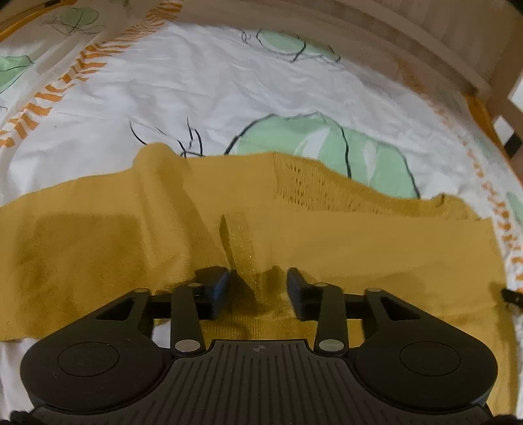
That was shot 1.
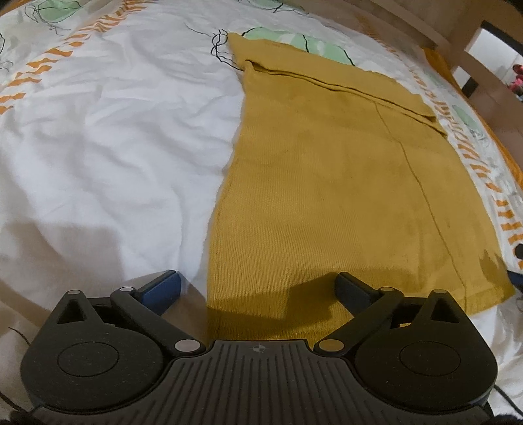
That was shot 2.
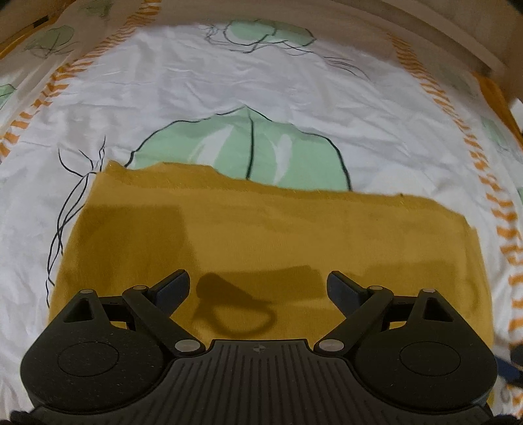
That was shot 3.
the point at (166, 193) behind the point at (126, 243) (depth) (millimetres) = 30
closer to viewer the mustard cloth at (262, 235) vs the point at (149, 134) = mustard cloth at (262, 235)
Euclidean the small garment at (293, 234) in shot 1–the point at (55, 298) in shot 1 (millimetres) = 165
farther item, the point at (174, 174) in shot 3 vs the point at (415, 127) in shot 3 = point at (415, 127) in shot 3
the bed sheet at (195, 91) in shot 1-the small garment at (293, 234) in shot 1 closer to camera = small garment
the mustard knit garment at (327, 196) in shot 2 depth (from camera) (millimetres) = 164
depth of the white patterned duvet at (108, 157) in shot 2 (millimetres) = 139
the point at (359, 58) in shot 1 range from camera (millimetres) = 547
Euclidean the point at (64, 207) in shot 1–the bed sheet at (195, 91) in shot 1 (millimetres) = 209
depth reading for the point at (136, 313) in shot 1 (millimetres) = 73
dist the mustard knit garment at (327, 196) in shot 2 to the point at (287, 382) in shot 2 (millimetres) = 135
